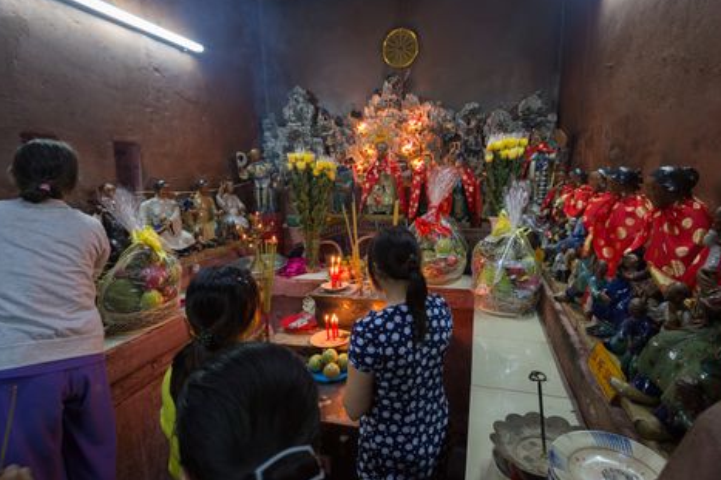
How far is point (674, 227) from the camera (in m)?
1.190
